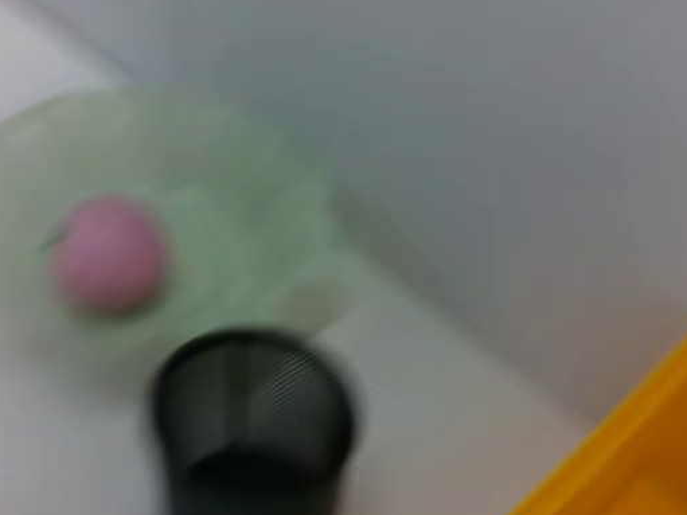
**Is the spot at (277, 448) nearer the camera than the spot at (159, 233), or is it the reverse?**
spot at (277, 448)

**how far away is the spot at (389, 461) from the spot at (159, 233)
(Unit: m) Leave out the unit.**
0.188

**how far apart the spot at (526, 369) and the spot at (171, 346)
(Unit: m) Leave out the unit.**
0.198

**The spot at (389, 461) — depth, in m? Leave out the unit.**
0.426

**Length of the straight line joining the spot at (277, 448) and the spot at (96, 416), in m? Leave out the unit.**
0.099

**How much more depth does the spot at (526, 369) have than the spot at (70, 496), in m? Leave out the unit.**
0.075

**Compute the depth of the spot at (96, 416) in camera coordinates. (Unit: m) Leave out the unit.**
0.420

